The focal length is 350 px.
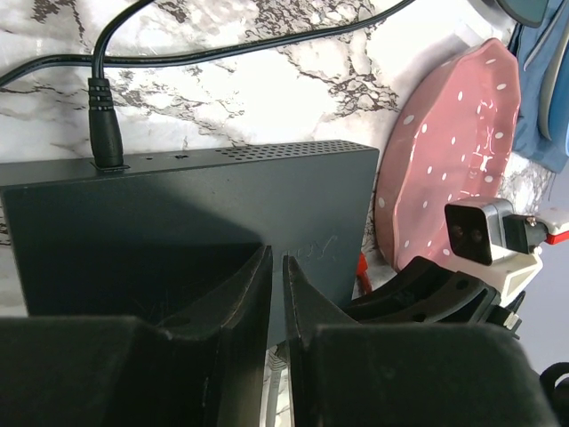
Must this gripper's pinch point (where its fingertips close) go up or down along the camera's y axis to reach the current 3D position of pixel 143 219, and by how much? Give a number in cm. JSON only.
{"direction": "up", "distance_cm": 1.8}

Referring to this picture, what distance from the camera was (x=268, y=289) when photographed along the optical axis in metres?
0.154

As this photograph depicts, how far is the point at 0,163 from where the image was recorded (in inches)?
4.01

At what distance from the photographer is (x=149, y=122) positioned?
126mm

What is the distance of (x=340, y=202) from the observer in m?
0.180

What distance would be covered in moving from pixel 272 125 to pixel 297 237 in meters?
0.054

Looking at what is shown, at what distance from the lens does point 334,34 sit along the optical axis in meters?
0.170

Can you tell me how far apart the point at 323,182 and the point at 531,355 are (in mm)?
739

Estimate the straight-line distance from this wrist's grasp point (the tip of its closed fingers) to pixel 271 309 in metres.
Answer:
0.036

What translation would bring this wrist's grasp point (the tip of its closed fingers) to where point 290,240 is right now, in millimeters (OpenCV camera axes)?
(8, -8, 16)

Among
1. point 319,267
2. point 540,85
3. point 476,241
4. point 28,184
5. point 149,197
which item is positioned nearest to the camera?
point 28,184

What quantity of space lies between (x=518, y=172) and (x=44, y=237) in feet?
1.739

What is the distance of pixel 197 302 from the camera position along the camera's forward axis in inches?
3.61

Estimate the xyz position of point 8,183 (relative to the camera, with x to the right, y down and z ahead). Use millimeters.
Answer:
(-74, -9, 91)

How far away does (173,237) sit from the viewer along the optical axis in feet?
0.410

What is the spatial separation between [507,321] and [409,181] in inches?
4.22

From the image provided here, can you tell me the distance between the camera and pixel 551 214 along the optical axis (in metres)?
0.218

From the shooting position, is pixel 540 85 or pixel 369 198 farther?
pixel 540 85

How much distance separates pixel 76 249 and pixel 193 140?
0.196 feet

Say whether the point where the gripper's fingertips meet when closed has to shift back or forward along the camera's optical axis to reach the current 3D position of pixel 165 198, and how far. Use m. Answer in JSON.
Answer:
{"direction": "back", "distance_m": 0.031}

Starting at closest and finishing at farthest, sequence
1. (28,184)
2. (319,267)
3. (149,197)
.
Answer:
(28,184) < (149,197) < (319,267)

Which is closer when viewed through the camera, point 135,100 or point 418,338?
point 418,338

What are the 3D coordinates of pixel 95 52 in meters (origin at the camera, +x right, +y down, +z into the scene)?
(-0.059, -0.051, 0.106)

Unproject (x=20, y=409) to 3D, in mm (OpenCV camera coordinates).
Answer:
(-23, 16, 30)

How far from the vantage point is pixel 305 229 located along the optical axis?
16.9cm

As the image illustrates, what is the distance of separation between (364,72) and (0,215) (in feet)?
0.582

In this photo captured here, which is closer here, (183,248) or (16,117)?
(16,117)
